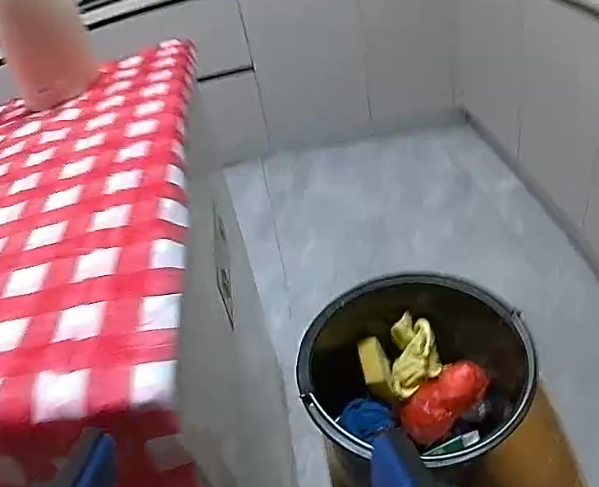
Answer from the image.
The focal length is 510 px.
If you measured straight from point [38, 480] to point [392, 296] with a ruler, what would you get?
Approximately 1.4 ft.
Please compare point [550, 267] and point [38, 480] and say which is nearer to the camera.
Point [38, 480] is closer to the camera.
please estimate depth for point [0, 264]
Around 1.2 ft.
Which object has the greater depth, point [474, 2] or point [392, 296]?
Point [474, 2], it's more distant.
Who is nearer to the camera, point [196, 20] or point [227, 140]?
Point [196, 20] is nearer the lens.
